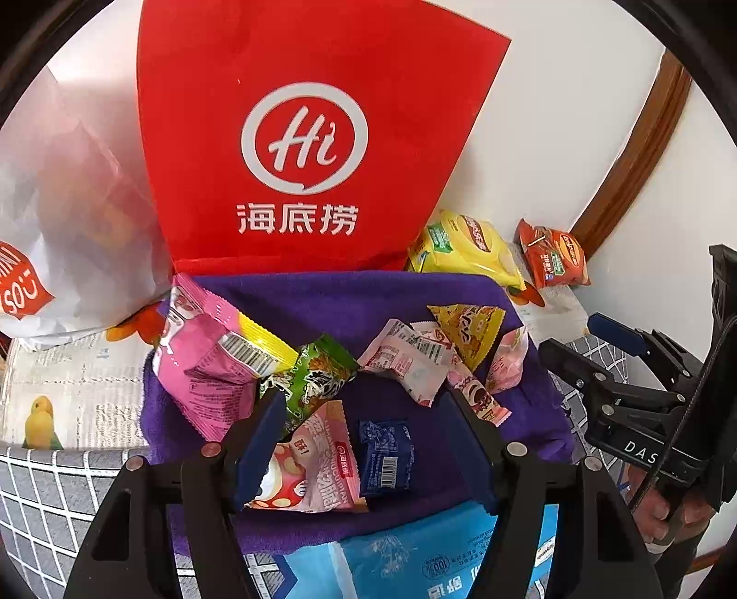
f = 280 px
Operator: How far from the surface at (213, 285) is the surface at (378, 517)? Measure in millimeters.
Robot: 217mm
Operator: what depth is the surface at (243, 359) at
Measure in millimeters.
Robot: 157mm
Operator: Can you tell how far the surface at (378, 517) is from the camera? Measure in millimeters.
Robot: 144mm
